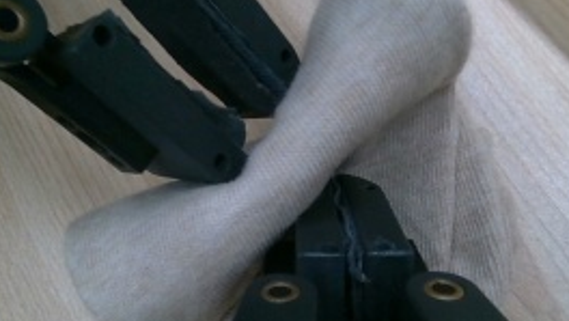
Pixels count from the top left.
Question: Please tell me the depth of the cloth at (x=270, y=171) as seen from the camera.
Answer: The image puts the cloth at (x=270, y=171) at a depth of 3.1 inches.

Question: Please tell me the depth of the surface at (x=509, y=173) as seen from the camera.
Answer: The image puts the surface at (x=509, y=173) at a depth of 4.6 inches.

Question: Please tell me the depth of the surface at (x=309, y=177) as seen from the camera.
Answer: The image puts the surface at (x=309, y=177) at a depth of 2.9 inches.

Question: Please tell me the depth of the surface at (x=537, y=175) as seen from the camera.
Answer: The image puts the surface at (x=537, y=175) at a depth of 4.5 inches.

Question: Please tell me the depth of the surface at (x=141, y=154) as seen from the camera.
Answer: The image puts the surface at (x=141, y=154) at a depth of 3.0 inches.

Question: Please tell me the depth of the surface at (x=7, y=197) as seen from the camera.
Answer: The image puts the surface at (x=7, y=197) at a depth of 5.4 inches.

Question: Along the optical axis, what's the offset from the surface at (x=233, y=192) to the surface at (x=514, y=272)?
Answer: The depth of the surface at (x=514, y=272) exceeds that of the surface at (x=233, y=192) by 1.2 inches.

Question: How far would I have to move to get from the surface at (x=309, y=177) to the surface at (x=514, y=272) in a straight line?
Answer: Going straight from the surface at (x=309, y=177) to the surface at (x=514, y=272) covers 2.6 inches.

